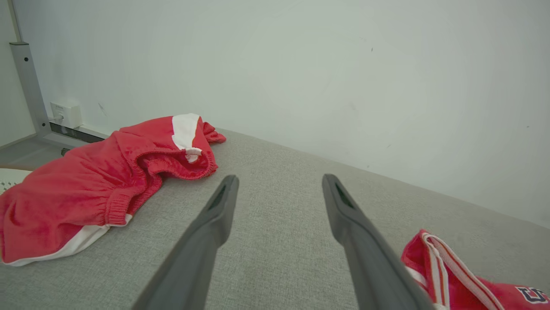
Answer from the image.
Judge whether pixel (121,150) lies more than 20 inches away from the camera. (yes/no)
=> no
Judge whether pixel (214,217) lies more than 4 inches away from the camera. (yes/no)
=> no
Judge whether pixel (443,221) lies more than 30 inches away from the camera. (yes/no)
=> no
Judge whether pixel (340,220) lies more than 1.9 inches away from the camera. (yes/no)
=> yes
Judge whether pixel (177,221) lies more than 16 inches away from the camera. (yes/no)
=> no
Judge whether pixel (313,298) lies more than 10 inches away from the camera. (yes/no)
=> no
